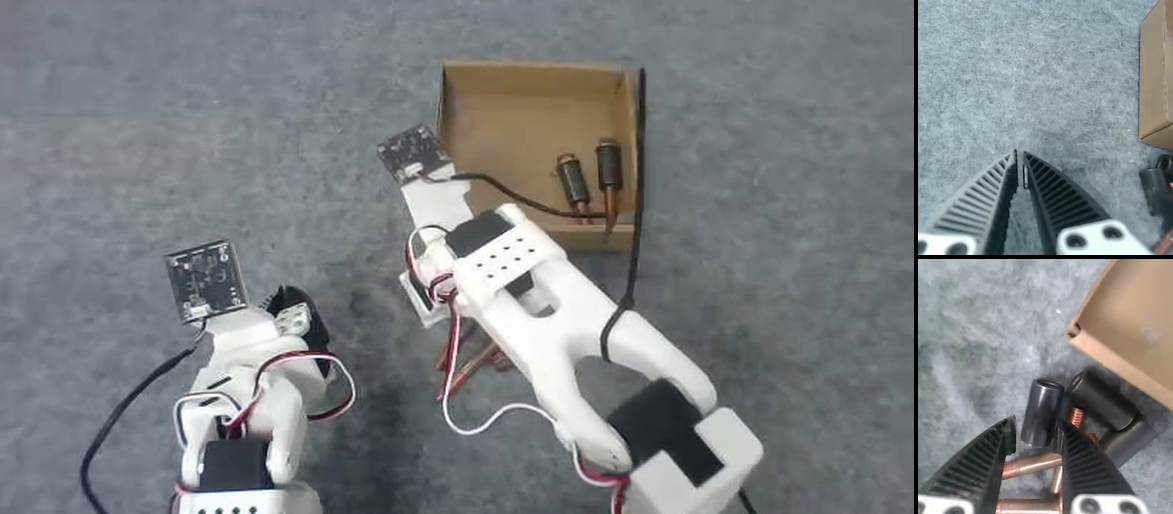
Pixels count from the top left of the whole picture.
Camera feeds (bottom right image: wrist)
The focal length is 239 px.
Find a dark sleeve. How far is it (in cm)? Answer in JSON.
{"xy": [1043, 410], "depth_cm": 12.4}
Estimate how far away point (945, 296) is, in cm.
12.9
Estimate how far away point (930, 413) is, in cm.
13.8
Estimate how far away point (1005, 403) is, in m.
0.14
